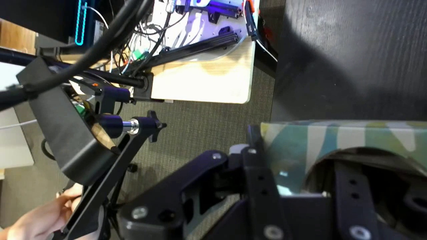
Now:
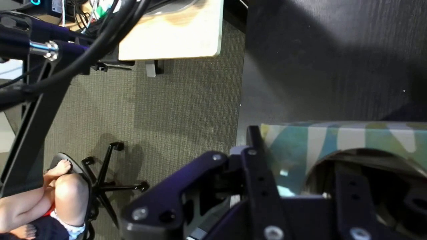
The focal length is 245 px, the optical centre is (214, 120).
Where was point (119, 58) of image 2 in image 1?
[152, 96]
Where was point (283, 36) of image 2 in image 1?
[309, 91]
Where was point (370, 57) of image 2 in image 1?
[392, 117]
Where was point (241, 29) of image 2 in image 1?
[262, 70]
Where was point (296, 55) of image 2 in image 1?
[322, 108]
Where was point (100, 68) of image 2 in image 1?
[130, 101]
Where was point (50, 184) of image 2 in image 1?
[65, 205]
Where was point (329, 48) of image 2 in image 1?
[353, 105]
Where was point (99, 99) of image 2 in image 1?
hidden
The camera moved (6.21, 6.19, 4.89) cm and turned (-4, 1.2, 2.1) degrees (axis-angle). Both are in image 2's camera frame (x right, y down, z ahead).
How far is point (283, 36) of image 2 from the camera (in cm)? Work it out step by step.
In image 1: (309, 91)
Lens distortion: small
Without the rotation = (309, 91) rotated by (4, -1.2, -2.1) degrees = (303, 70)
Parallax in y = 70 - 36 = 34 px
Pixels from centre = 70 - 120 = -50 px
Depth = (focal length * move down - pixels from centre * move ahead) / parallax = (245 * 6.19 - (-50) * 4.89) / 34 = (1516.55 - (-244.5)) / 34 = 1761.05 / 34 = 51.8 cm
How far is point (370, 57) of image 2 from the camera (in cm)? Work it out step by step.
In image 1: (392, 117)
Lens distortion: small
Without the rotation = (392, 117) rotated by (4, -1.2, -2.1) degrees = (384, 94)
Parallax in y = 94 - 57 = 37 px
Pixels from centre = 94 - 120 = -26 px
Depth = (focal length * move down - pixels from centre * move ahead) / parallax = (245 * 6.19 - (-26) * 4.89) / 37 = (1516.55 - (-127.14)) / 37 = 1643.69 / 37 = 44.4 cm
